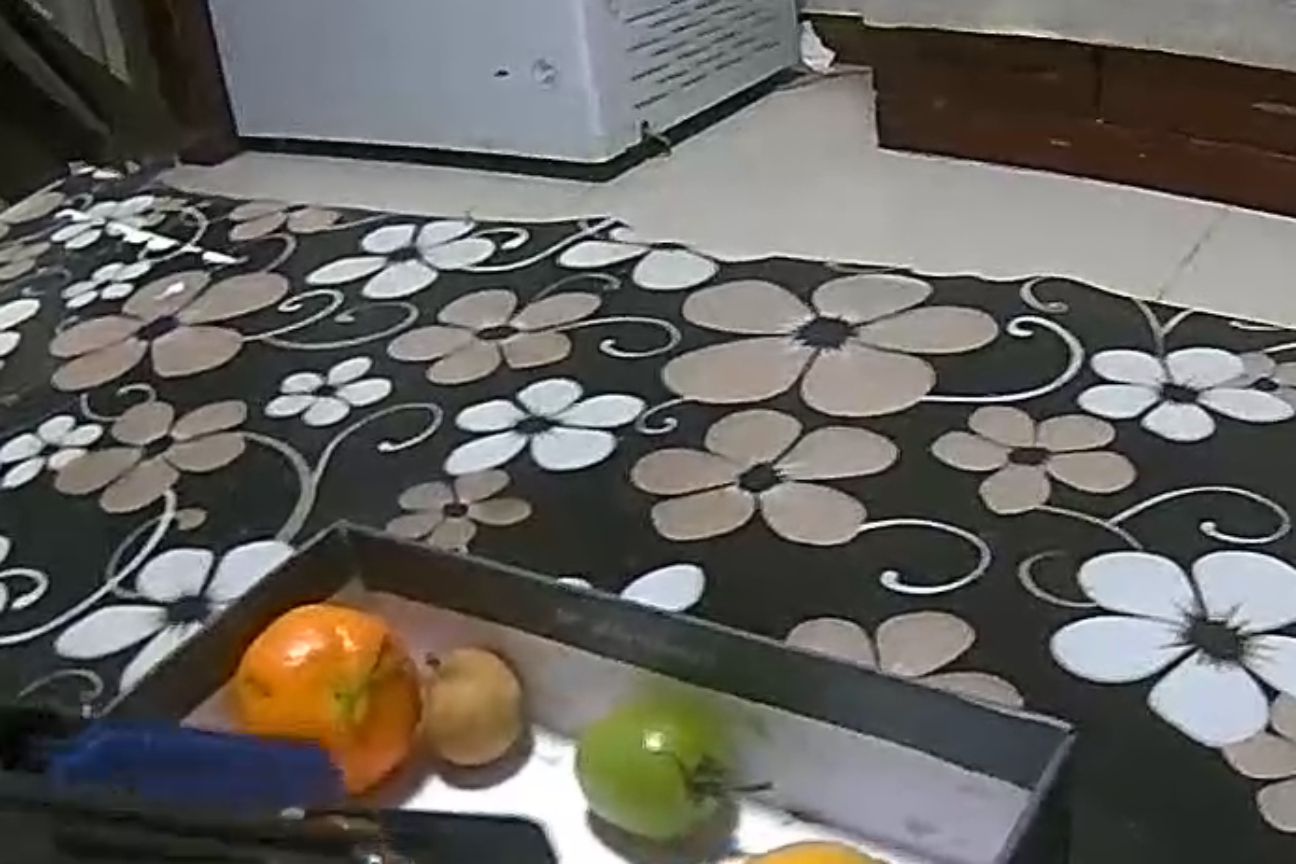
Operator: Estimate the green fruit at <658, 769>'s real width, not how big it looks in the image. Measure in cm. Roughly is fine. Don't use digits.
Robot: three centimetres
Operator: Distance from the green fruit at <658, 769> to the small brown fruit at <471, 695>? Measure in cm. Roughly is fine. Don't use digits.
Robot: five centimetres
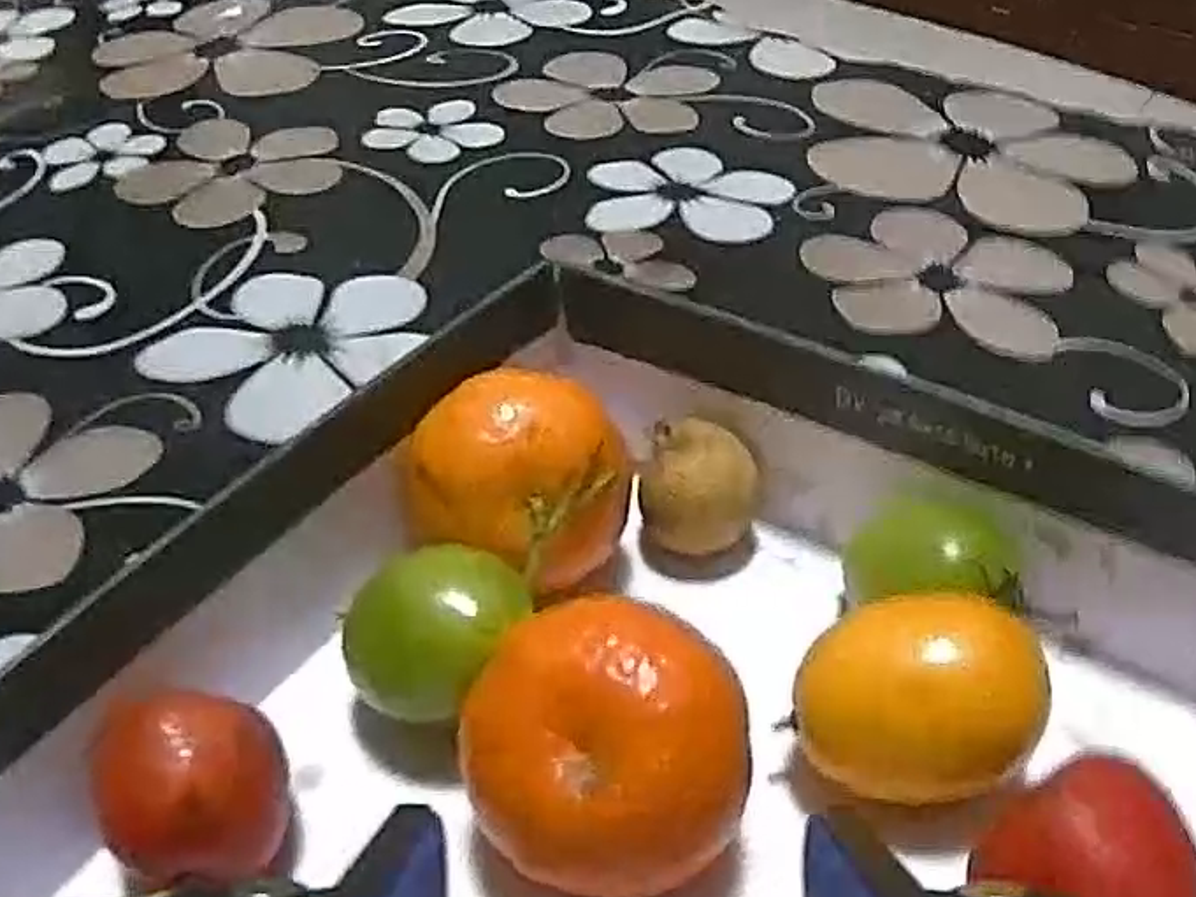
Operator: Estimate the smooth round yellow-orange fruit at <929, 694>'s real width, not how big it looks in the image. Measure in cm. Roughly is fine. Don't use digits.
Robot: four centimetres
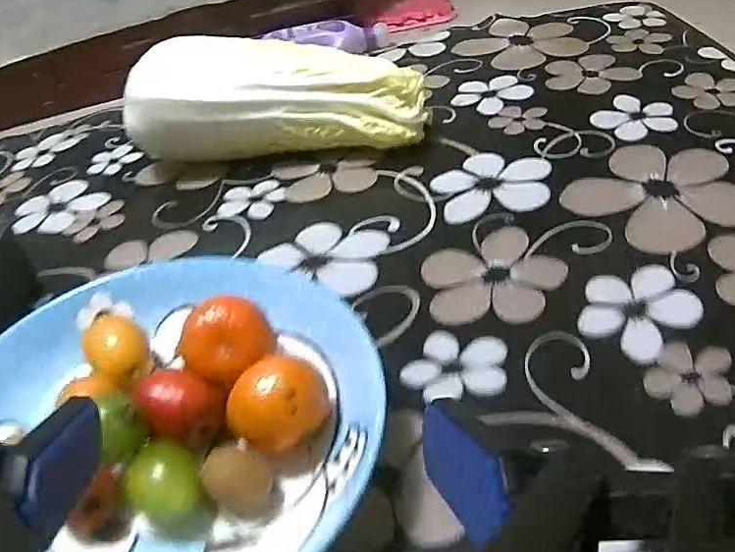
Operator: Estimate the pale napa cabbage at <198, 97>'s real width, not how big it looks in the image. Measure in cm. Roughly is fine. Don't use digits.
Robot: seven centimetres
